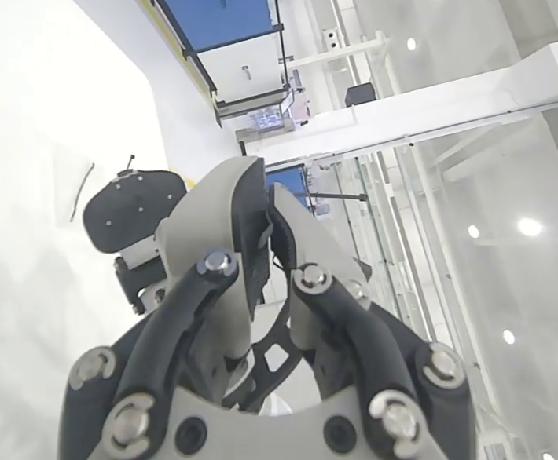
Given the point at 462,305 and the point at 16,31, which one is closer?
the point at 16,31

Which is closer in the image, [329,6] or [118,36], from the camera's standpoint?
[118,36]

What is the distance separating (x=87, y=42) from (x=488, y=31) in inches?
151.46

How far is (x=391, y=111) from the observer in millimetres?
2746

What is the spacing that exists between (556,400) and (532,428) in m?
0.565

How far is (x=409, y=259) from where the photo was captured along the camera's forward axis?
4702 millimetres

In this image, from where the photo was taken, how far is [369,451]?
6.2cm

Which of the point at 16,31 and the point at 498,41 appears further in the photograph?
the point at 498,41

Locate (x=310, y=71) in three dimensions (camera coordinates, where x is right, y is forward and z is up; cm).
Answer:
(37.6, 396.1, 195.0)

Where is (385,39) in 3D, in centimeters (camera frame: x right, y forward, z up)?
(125.2, 381.3, 226.6)

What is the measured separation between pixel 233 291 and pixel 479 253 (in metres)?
4.698

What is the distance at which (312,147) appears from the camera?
9.339 ft

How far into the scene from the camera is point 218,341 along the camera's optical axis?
0.312 ft

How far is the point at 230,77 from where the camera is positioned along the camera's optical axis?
2.554 meters

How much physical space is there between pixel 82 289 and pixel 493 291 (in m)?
4.600

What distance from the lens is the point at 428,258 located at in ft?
15.315

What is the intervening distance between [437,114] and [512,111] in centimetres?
55.3

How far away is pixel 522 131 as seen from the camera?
3281 mm

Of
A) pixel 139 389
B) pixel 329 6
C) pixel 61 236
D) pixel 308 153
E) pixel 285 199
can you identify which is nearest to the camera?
pixel 139 389

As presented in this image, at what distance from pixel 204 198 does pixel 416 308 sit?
5.115 m

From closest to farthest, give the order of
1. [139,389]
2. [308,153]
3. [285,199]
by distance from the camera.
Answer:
[139,389] < [285,199] < [308,153]

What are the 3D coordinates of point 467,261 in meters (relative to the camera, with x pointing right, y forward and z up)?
(2.213, 4.404, -0.299)

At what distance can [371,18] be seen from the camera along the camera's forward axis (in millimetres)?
3967
